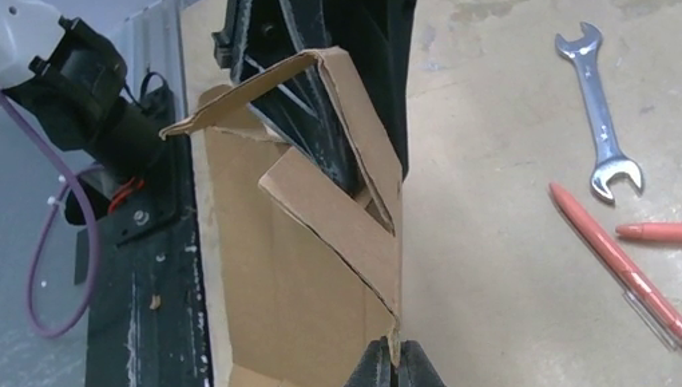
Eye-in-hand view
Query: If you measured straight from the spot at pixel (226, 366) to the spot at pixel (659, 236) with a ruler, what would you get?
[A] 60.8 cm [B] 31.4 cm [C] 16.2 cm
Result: B
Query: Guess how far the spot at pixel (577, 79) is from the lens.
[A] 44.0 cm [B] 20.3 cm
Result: A
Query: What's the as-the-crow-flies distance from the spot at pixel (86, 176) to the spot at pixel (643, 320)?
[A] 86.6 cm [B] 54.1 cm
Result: B
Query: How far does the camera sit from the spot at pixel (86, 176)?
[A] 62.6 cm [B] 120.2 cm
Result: A
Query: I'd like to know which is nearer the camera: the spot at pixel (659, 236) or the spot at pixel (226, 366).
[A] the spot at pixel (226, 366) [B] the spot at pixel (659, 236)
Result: B
